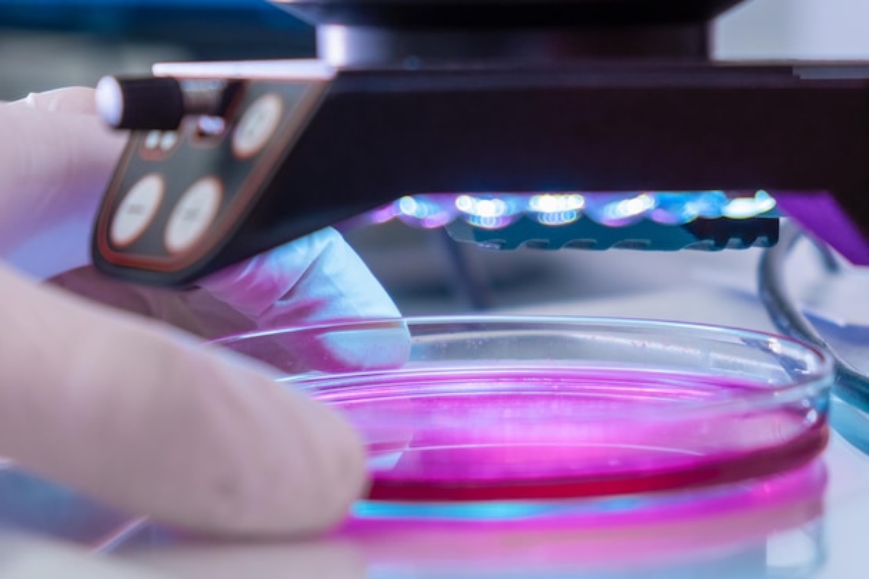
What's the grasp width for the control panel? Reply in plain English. Probably around 2.7 centimeters.
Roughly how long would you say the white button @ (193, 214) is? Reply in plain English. 1.2 centimeters, roughly.
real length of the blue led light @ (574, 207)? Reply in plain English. I'd guess 5.9 centimeters.
